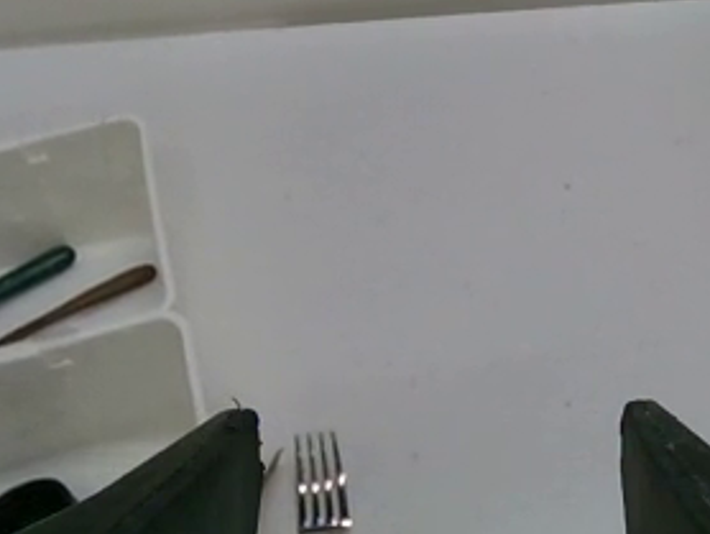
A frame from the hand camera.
Q1. Give the 3D distance separating pixel 174,427 and pixel 251,83. (Unit: centimetres) Format: JSON
A1. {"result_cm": 26.5}

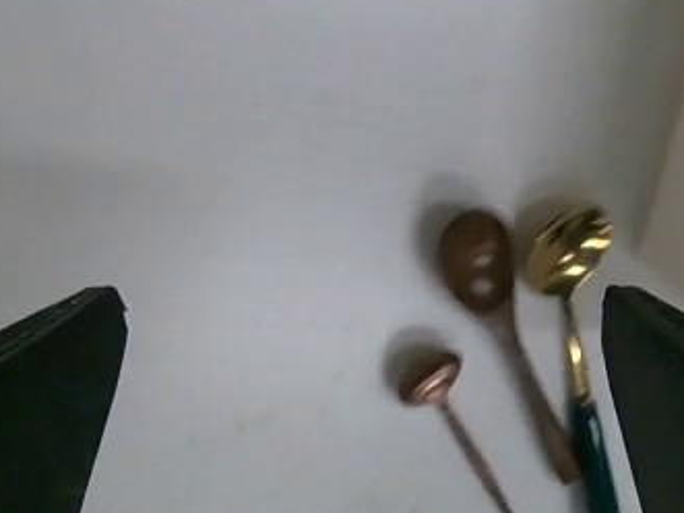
Q2. Give the 3D distance separating pixel 325,265 and pixel 110,460. (Unit: centimetres) Format: JSON
A2. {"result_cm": 10.3}

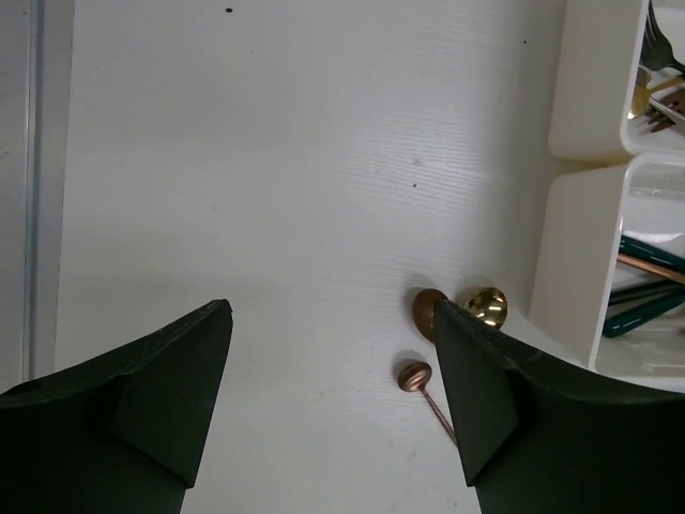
Q3. Give the 3D distance separating pixel 400,28 and pixel 123,223. (Unit: centimetres) Format: JSON
A3. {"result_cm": 24.5}

